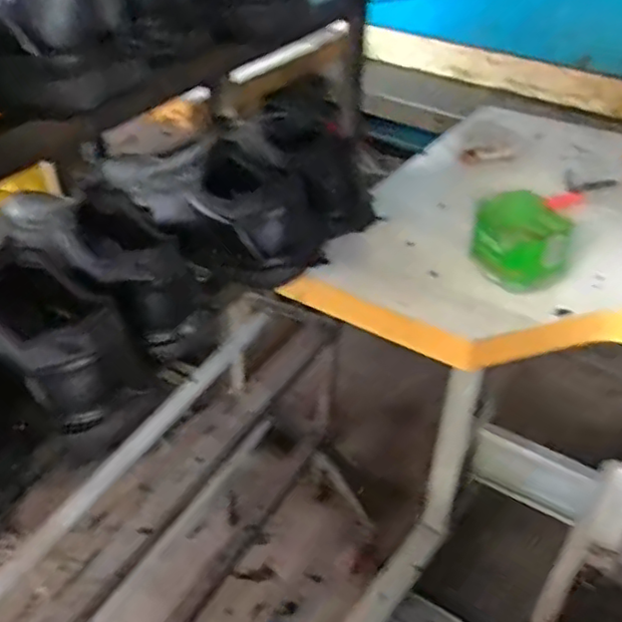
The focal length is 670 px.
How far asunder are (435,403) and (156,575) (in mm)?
604

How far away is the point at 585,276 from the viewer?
2.157 feet

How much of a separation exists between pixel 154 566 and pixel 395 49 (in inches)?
42.95

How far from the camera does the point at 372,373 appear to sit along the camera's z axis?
1.204 m

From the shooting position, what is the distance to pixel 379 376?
47.43 inches

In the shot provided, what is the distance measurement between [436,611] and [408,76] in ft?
3.308

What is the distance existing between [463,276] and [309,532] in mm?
792

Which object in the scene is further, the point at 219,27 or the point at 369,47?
the point at 369,47

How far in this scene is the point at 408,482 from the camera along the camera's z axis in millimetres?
1269

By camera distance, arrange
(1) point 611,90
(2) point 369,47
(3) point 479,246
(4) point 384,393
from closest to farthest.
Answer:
(3) point 479,246
(1) point 611,90
(4) point 384,393
(2) point 369,47

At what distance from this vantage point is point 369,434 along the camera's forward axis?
49.42 inches

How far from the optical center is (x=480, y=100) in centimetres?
128.9

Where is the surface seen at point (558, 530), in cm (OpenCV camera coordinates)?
(44.9, 39.8, 120.9)

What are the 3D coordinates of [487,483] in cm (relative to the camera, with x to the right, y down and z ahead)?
(33.0, 32.2, 124.6)

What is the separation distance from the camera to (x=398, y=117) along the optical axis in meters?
1.227

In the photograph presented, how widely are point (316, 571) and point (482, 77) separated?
96.7 cm

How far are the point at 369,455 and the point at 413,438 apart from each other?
0.303 ft

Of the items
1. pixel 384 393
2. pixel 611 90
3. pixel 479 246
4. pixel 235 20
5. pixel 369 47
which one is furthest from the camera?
pixel 369 47

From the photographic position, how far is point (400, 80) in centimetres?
134.9

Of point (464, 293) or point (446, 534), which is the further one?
point (446, 534)

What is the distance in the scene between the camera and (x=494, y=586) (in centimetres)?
126.0

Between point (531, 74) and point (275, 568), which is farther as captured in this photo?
point (275, 568)

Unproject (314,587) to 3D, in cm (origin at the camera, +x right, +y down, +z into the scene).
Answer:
(0.7, 51.5, 123.9)
